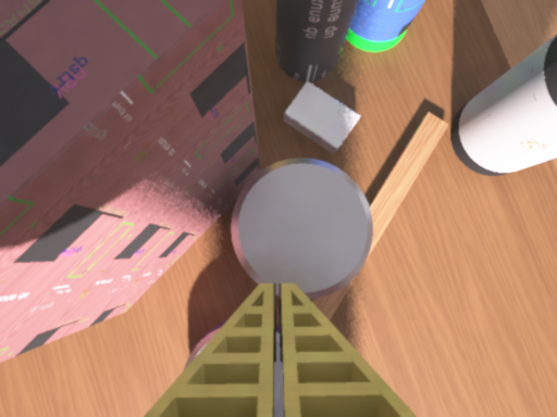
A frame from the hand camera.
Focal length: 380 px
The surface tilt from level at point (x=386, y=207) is 0°.
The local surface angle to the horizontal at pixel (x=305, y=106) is 0°.
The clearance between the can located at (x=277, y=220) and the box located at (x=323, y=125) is 4 centimetres.
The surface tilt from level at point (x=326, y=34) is 90°.
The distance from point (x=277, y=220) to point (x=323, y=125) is 13 centimetres.
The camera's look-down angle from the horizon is 83°.
